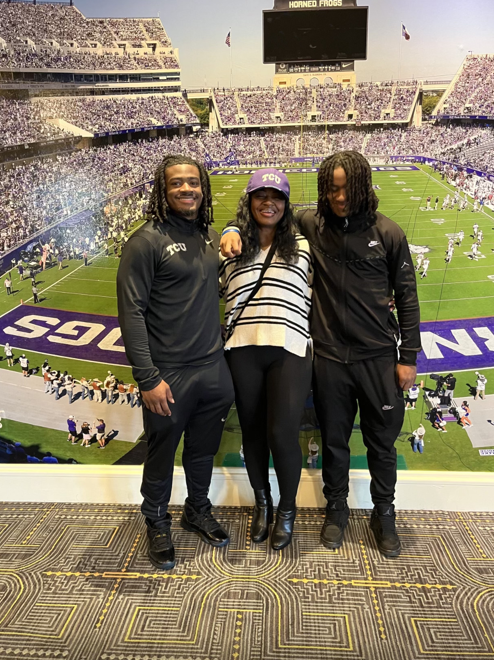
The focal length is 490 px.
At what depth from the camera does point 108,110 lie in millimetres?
2547

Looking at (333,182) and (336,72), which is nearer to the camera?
(333,182)

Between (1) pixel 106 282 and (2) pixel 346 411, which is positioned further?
(1) pixel 106 282

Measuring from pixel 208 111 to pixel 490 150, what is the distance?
1.44 meters

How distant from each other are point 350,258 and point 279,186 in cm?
39

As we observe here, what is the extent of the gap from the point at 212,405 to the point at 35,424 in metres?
1.22

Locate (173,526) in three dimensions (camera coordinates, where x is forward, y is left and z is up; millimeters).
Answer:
(2440, 364, -974)

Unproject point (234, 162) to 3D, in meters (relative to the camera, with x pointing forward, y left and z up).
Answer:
(2.55, 0.06, 0.86)

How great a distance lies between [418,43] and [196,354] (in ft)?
5.93

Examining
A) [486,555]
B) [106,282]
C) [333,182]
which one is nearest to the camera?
[333,182]

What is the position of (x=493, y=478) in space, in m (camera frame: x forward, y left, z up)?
(2.48, -1.23, -0.75)

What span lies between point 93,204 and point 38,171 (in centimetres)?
33

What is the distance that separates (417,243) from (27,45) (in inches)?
85.3

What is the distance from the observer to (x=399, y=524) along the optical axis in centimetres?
242

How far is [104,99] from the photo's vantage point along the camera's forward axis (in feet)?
8.30

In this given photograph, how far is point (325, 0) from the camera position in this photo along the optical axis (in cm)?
226

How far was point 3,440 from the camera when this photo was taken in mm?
2753

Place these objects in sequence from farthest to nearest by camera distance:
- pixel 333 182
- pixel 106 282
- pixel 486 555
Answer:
pixel 106 282
pixel 486 555
pixel 333 182

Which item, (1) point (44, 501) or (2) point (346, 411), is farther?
(1) point (44, 501)

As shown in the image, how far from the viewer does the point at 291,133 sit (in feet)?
8.16

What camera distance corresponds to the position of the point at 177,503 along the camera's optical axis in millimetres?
2595

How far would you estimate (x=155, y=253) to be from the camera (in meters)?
1.82

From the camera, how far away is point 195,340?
1.93 meters
